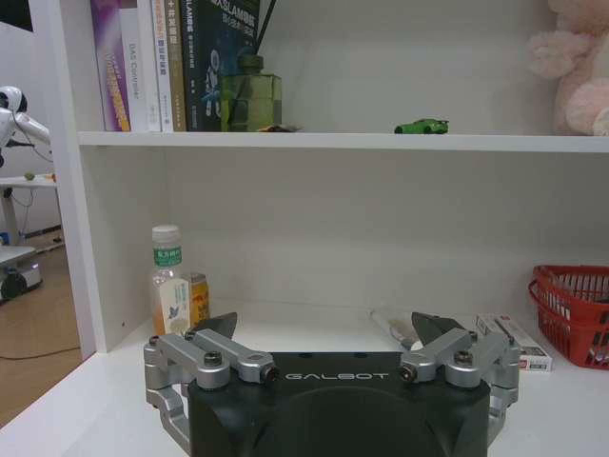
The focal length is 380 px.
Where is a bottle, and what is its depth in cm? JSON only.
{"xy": [169, 302], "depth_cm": 57.4}
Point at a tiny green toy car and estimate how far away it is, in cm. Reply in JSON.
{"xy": [425, 126], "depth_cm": 54.6}
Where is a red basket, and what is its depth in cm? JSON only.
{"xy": [565, 292], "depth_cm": 56.2}
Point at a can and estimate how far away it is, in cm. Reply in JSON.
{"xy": [200, 289], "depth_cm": 66.6}
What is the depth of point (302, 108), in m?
0.69
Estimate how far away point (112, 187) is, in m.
0.60
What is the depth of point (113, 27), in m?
0.53
